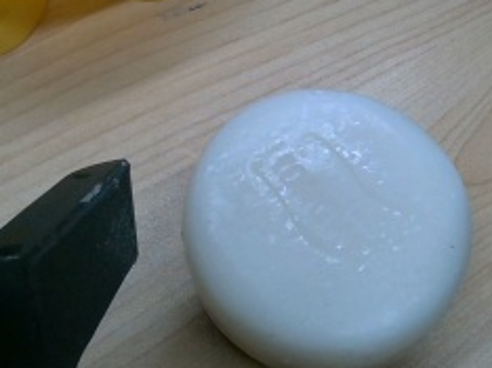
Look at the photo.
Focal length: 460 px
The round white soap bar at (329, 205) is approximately 0.059 m in width.
